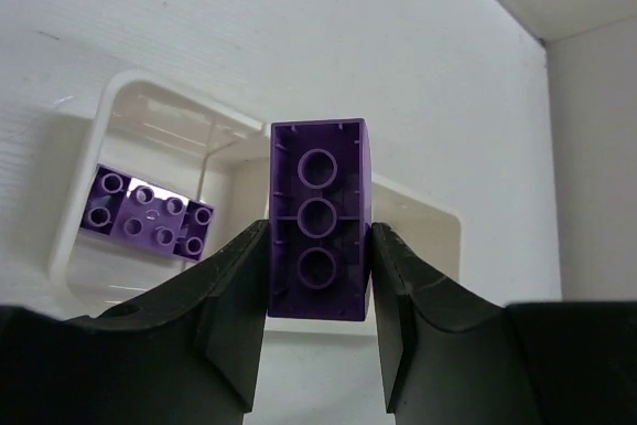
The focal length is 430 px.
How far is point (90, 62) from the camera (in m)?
0.22
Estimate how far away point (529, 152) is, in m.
0.63
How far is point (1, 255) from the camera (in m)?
0.18
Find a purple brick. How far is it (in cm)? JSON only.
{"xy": [322, 172], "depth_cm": 14.3}
